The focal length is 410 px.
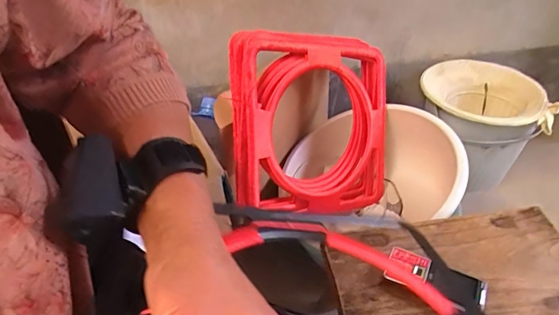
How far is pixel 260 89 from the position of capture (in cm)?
75.9

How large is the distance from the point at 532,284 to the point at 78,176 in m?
0.589

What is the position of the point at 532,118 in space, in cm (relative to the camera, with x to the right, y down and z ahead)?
(56.7, -8.7, 91.1)

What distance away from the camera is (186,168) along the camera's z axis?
0.896 feet

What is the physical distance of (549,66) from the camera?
4.012ft

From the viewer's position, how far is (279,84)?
0.772 meters

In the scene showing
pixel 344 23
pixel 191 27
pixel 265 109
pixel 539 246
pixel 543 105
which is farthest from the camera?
pixel 344 23

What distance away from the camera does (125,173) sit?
26.7cm

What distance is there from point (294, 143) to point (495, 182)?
1.885 feet

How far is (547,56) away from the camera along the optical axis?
1.183 metres

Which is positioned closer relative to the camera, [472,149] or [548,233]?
[548,233]

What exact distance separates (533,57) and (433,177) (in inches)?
22.86

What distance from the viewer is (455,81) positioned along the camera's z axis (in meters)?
1.123

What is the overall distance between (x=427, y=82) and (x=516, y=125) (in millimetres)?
278

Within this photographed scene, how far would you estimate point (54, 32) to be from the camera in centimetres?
26.8

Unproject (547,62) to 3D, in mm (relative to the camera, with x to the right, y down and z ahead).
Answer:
(800, -283, 1214)

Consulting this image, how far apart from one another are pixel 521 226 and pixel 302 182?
397 millimetres

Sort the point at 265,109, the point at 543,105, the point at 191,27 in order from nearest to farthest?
the point at 265,109
the point at 191,27
the point at 543,105

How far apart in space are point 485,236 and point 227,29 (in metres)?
0.645

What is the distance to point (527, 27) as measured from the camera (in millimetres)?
1048

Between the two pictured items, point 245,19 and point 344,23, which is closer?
point 245,19

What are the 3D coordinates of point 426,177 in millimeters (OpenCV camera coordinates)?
(345, 46, 951)

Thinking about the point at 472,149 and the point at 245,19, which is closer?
the point at 245,19
